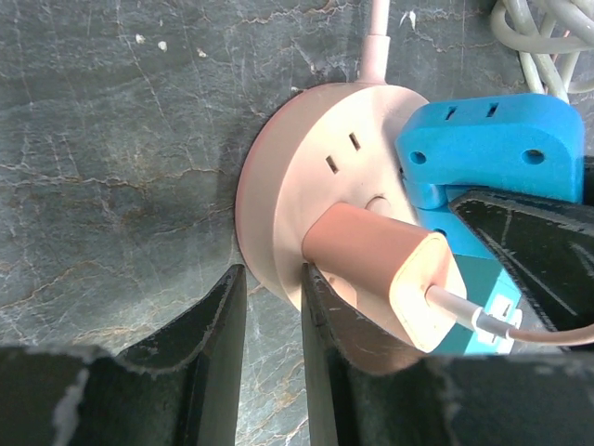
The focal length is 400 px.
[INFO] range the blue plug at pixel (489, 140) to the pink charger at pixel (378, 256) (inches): 2.0
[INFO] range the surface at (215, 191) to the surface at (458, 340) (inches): 7.2
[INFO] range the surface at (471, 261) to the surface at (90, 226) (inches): 9.2
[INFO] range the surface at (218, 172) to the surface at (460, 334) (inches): 7.3
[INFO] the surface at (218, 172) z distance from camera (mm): 149
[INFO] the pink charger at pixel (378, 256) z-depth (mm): 122
